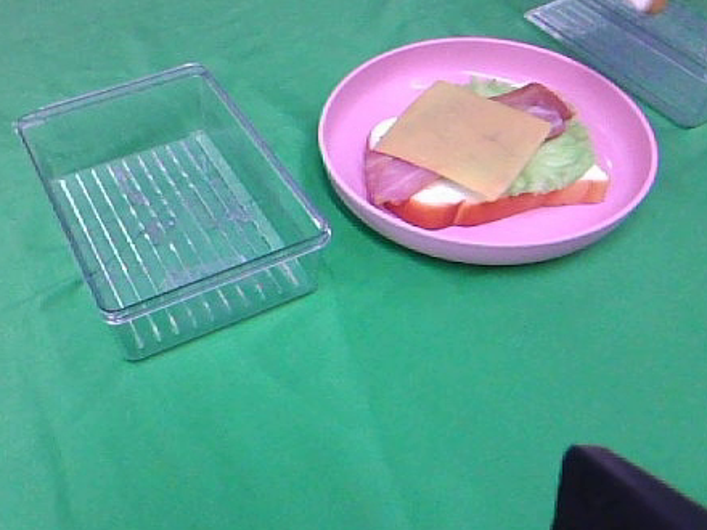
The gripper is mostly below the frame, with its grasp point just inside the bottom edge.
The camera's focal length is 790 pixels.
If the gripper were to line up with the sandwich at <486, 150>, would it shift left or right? right
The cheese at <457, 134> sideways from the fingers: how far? right 130 millimeters
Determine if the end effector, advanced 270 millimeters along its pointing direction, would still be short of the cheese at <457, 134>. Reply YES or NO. YES
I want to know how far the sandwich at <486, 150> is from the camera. about 501 millimeters
